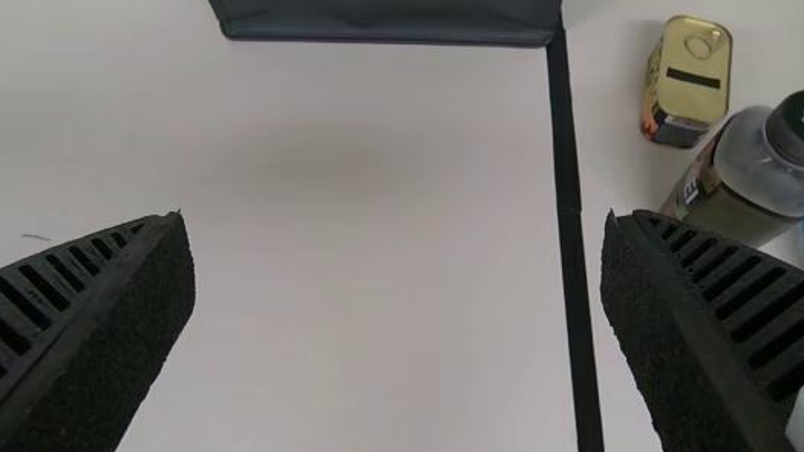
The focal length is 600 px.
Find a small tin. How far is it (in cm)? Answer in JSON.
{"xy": [689, 65], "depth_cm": 47.5}
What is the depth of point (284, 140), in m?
0.494
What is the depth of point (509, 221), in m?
0.468
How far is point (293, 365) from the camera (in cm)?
42.1
